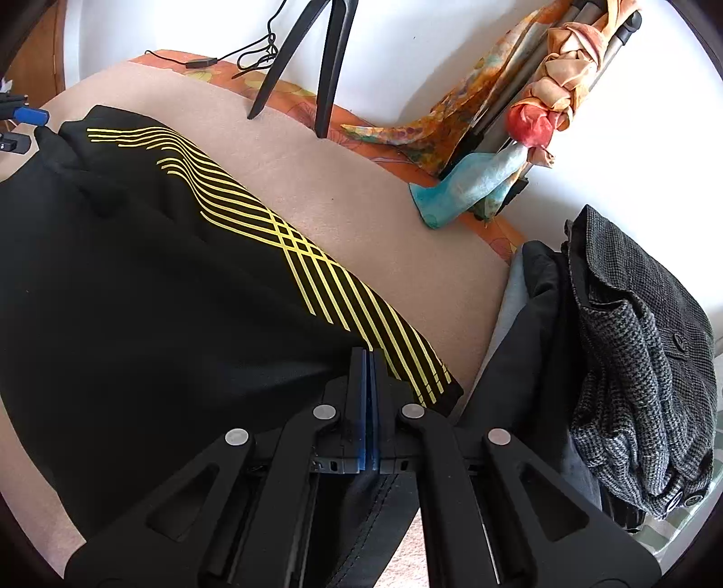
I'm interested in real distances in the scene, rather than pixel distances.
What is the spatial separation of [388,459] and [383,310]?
102mm

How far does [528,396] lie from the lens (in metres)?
0.12

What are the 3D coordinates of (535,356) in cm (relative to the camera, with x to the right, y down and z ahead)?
(10.2, 4.1, 13.7)

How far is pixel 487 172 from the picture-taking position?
0.616ft

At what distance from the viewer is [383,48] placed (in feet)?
0.77

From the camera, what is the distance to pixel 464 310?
0.21m

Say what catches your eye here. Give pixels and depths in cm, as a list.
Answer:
- pants (158, 294): 11.9 cm

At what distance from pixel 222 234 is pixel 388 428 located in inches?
5.92

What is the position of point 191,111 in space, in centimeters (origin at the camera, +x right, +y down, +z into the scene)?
(-18.7, -19.2, 21.7)

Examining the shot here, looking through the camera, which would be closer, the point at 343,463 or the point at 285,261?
the point at 343,463

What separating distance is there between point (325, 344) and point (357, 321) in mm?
25

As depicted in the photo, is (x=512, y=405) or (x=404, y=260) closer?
(x=512, y=405)

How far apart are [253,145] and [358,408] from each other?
0.775ft

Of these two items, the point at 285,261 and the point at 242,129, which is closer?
the point at 285,261

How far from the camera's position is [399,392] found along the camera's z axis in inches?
3.64

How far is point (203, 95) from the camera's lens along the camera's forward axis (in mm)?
237

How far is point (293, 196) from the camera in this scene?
0.20 m

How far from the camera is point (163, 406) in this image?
100mm
